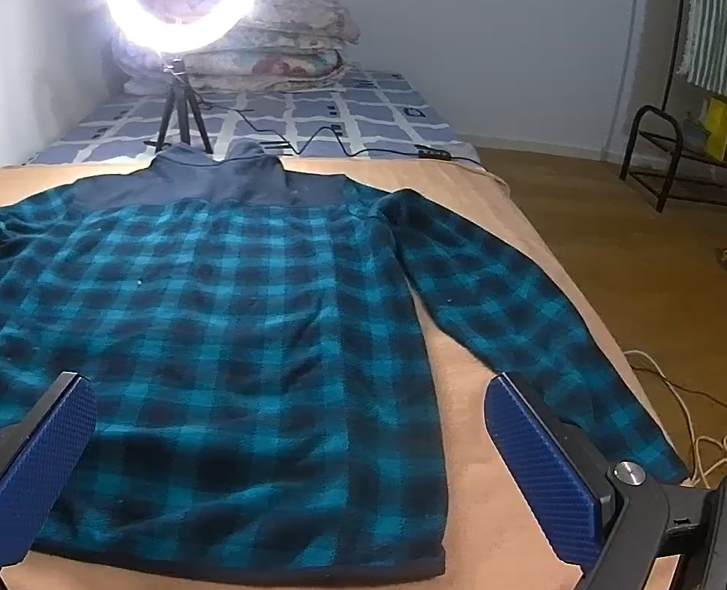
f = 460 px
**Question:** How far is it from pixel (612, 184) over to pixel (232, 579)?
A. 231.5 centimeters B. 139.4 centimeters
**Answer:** A

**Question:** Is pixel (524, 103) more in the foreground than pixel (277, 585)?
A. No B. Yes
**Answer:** A

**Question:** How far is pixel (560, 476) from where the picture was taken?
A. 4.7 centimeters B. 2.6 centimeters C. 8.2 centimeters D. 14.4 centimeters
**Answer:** C

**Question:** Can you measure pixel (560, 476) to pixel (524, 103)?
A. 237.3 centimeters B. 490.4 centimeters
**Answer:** A

